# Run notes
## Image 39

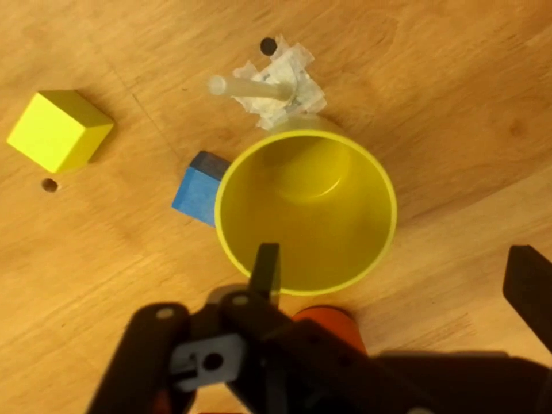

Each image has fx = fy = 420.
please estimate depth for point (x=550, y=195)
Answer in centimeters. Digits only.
25.5
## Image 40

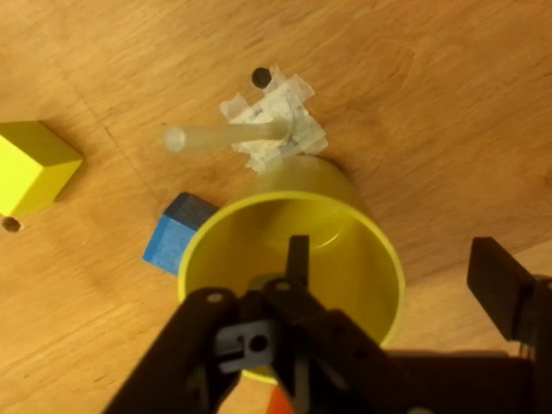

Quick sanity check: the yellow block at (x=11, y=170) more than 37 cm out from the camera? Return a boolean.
false
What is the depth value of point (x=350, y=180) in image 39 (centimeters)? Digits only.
24.4
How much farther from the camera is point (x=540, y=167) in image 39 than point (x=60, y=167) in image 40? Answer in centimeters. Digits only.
3.8
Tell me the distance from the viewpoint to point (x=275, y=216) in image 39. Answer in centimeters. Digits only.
24.2
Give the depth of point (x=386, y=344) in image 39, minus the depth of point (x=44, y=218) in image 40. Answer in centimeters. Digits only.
7.0
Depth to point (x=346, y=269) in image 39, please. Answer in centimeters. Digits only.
19.8
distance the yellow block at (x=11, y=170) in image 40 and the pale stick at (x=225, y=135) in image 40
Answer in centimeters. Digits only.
11.6
